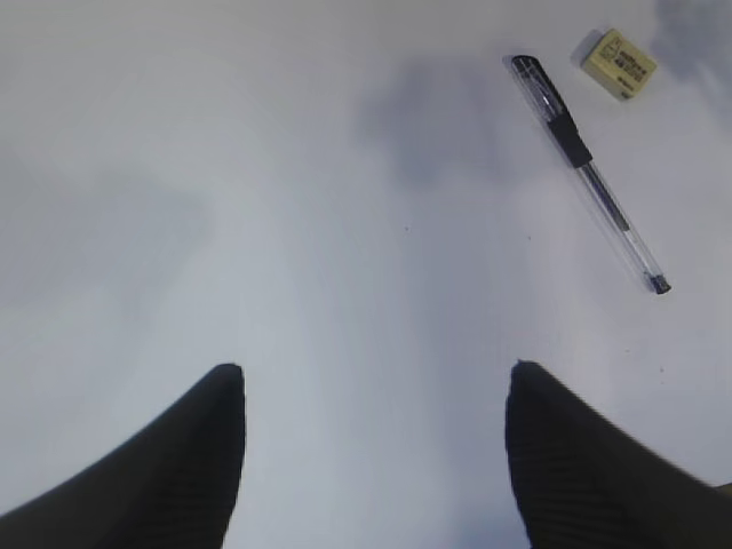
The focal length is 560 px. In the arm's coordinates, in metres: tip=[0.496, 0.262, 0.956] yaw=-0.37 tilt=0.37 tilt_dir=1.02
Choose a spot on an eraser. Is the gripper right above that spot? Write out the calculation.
Eraser: at (618, 63)
Spot straight below the gripper: (348, 313)
Gap right in the image: about 0.142 m
Gap up in the image: about 0.134 m
Image right, in the arm's axes = (cos(yaw), sin(yaw)) = (cos(-0.37), sin(-0.37)) = (0.932, -0.362)
Image up, in the arm's axes = (-sin(yaw), cos(yaw)) = (0.362, 0.932)
Move = gap right * image right + gap up * image up = 0.142 * (0.932, -0.362) + 0.134 * (0.362, 0.932) = (0.181, 0.073) m
New position = tip + move = (0.496, 0.262) + (0.181, 0.073) = (0.677, 0.335) m
Length of the move = sqrt(0.181^2 + 0.073^2) = 0.195 m
Lined up (within 0.02 m)? 0.195 >= 0.02, so no
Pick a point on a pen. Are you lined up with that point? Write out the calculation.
Pen: at (589, 172)
Spot straight below the gripper: (348, 313)
Gap right in the image: about 0.132 m
Gap up in the image: about 0.077 m
Image right, in the arm's axes = (cos(yaw), sin(yaw)) = (cos(-0.37), sin(-0.37)) = (0.932, -0.362)
Image up, in the arm's axes = (-sin(yaw), cos(yaw)) = (0.362, 0.932)
Move = gap right * image right + gap up * image up = 0.132 * (0.932, -0.362) + 0.077 * (0.362, 0.932) = (0.151, 0.024) m
New position = tip + move = (0.496, 0.262) + (0.151, 0.024) = (0.647, 0.286) m
Length of the move = sqrt(0.151^2 + 0.024^2) = 0.153 m
Lined up (within 0.02 m)? 0.153 >= 0.02, so no
